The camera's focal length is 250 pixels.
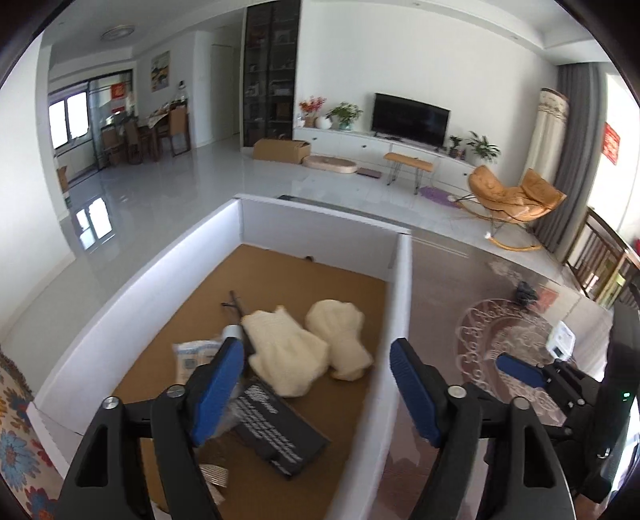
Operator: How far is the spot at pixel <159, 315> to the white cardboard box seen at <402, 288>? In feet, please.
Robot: 1.1
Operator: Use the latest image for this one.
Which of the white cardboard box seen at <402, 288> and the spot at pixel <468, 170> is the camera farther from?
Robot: spot at pixel <468, 170>
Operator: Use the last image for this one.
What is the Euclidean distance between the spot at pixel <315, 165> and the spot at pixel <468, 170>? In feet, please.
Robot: 5.8
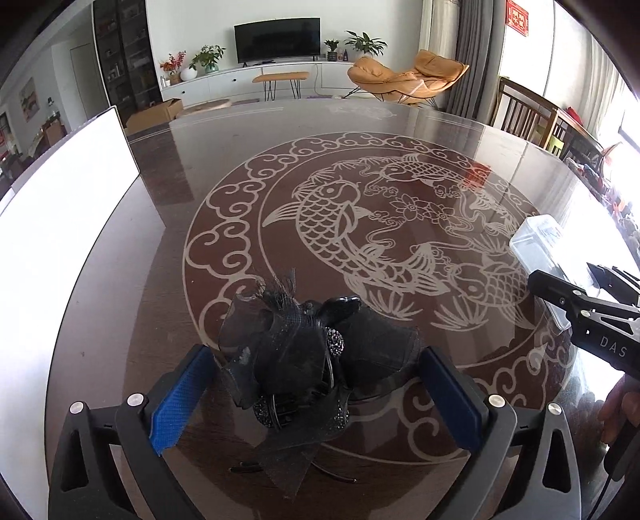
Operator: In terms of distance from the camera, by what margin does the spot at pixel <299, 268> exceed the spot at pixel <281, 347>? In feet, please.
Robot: 0.2
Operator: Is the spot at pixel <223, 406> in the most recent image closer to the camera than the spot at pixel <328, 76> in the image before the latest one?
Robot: yep
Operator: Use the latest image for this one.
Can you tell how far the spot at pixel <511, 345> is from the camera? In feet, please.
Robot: 0.4
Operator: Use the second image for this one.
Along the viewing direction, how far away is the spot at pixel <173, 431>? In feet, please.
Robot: 0.2
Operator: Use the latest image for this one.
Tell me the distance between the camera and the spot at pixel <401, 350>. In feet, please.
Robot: 0.3
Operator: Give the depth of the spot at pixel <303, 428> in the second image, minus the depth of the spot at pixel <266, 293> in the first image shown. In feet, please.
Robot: -1.0
